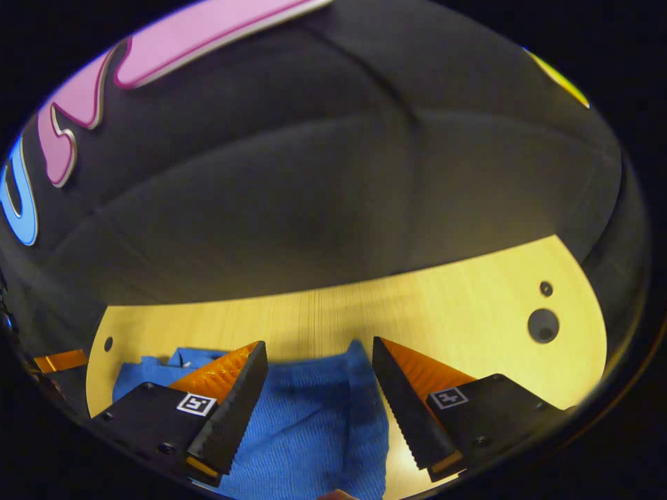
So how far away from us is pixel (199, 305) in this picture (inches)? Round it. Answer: I'd say 13 in.
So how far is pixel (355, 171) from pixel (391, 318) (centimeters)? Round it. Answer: They're about 18 cm apart.
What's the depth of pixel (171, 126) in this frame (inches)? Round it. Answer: Estimated at 4 in.
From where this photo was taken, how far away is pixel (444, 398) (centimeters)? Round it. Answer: Roughly 7 cm.
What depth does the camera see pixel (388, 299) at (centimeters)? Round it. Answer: Depth: 26 cm.
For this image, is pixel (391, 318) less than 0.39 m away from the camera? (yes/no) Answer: yes
